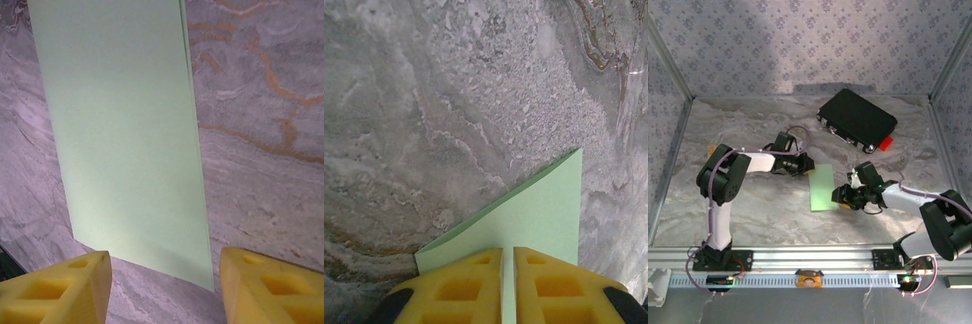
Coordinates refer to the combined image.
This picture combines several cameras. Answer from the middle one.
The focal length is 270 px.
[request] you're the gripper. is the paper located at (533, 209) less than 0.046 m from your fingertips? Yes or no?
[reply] yes
